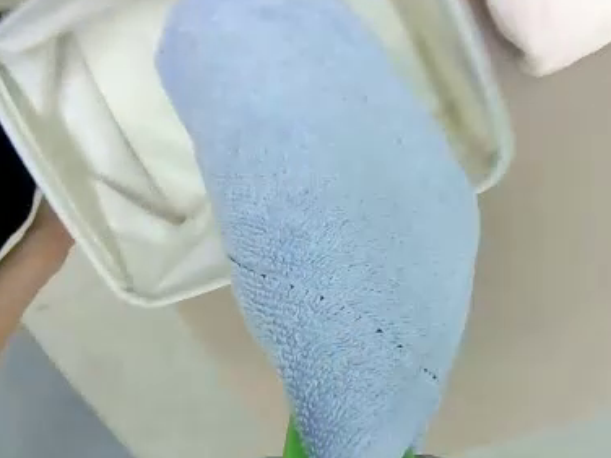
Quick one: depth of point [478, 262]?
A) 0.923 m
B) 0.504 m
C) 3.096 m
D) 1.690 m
B)
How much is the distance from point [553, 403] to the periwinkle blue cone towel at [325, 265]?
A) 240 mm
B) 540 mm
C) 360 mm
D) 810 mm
B)
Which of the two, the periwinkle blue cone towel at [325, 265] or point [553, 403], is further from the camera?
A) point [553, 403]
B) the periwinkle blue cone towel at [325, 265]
A)
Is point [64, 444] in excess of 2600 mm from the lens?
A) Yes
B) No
B)
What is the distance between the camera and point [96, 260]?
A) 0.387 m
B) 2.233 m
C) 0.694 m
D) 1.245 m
A)
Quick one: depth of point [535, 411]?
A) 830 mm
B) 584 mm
B)
